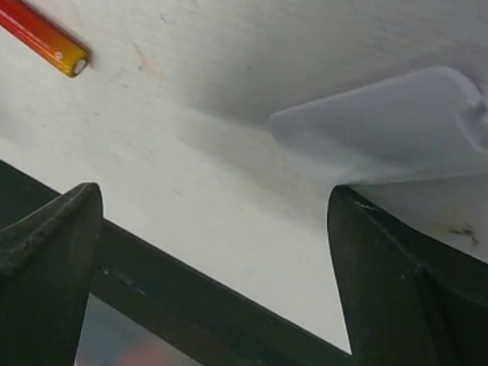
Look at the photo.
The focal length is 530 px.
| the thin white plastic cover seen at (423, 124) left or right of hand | Right |
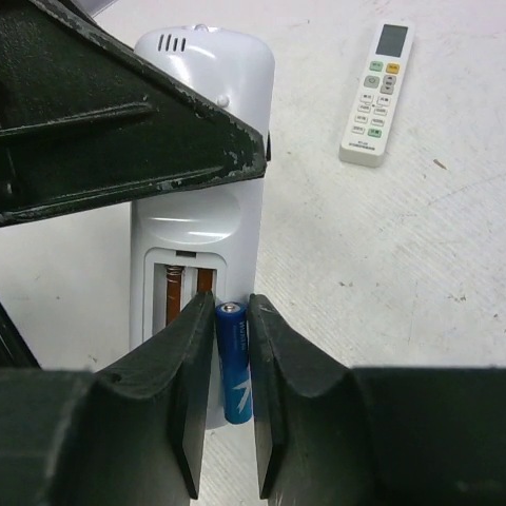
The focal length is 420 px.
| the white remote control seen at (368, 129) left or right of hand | Right |
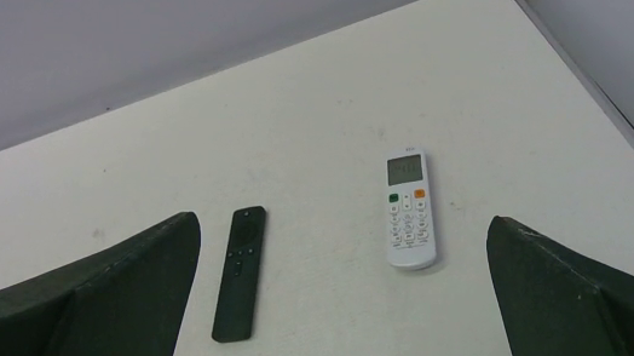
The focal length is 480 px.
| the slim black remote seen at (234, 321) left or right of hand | Left |
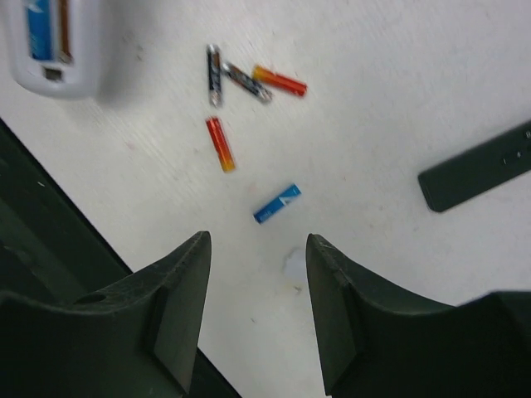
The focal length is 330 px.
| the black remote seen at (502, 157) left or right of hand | Right |
